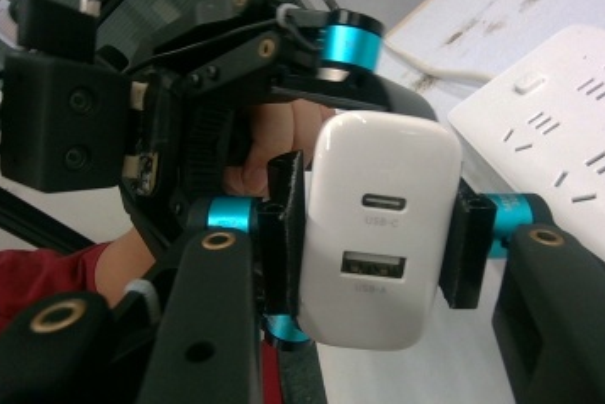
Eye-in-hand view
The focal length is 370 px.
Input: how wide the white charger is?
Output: Around 3.3 centimetres
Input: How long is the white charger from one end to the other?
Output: Around 5.7 centimetres
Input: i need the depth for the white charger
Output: Around 8.6 centimetres
